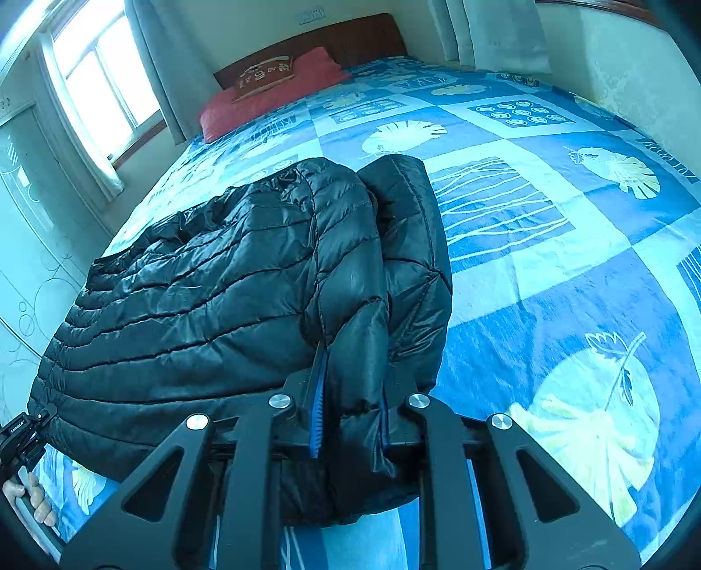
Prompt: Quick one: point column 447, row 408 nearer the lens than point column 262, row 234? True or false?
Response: True

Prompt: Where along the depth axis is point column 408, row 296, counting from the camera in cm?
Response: 12.2

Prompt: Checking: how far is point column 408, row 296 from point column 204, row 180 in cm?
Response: 66.3

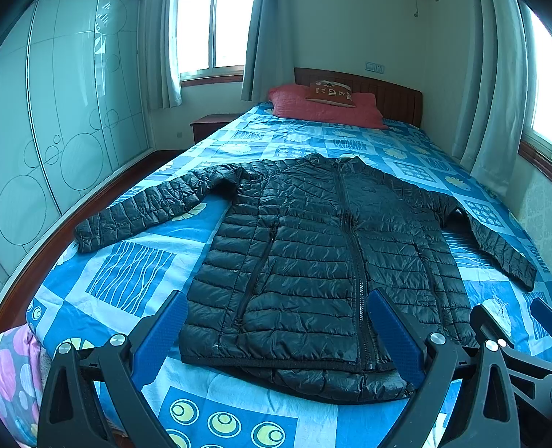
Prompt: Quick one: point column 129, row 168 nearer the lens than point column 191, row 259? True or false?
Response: False

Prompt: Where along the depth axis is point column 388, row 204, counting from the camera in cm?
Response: 53.3

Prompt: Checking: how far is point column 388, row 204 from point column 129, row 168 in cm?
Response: 233.2

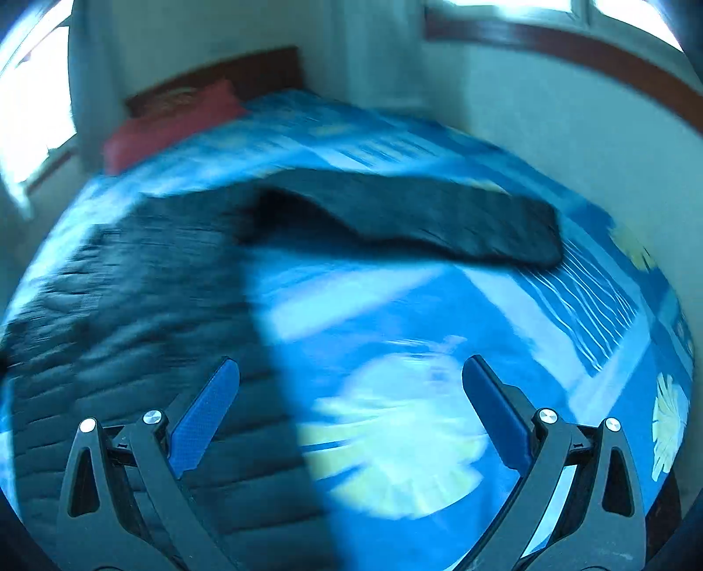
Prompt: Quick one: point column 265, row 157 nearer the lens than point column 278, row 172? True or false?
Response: False

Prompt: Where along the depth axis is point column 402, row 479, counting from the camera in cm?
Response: 14.6

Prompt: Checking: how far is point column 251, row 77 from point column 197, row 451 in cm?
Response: 187.2

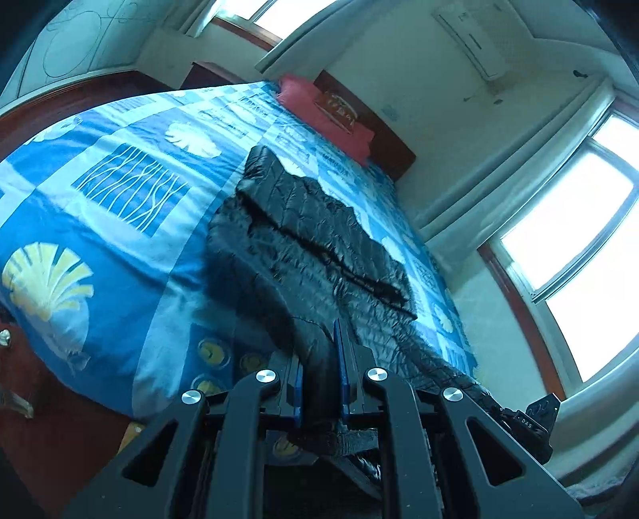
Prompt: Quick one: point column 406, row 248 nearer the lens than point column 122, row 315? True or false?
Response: False

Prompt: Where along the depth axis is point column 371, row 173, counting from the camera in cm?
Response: 172.4

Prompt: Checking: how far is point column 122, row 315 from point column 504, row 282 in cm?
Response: 128.2

